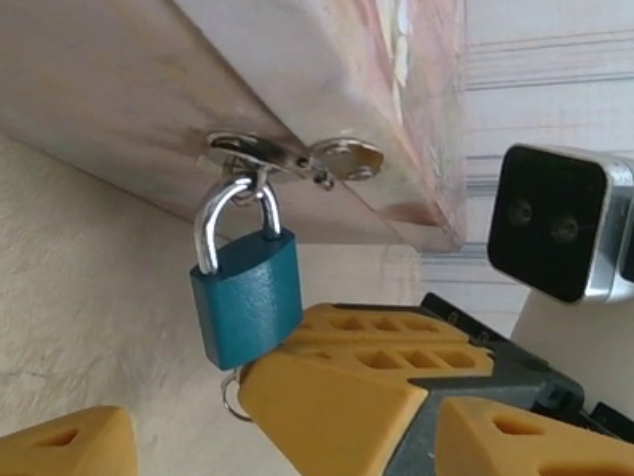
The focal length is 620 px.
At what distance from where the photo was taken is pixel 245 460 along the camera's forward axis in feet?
0.842

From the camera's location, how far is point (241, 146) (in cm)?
11.6

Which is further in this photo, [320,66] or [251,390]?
[251,390]

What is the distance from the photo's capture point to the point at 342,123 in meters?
0.105

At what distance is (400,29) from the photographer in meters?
0.125

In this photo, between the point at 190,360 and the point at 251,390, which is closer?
the point at 251,390

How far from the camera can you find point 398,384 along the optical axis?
0.141 meters

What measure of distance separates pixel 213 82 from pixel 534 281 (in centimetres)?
13.4

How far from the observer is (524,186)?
193 millimetres

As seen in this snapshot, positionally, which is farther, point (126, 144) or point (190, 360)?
point (190, 360)

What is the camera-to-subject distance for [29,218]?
0.463 feet

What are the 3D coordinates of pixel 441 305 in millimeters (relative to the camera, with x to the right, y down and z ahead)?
(42, 23, 216)

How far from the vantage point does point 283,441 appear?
0.144m

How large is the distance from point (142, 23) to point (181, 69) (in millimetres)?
13

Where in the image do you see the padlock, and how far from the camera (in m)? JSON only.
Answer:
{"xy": [246, 297], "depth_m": 0.130}

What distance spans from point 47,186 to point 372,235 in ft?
0.339

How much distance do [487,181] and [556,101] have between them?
0.107 m

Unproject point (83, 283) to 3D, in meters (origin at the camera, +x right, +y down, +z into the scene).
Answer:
(-0.061, 0.012, 0.160)
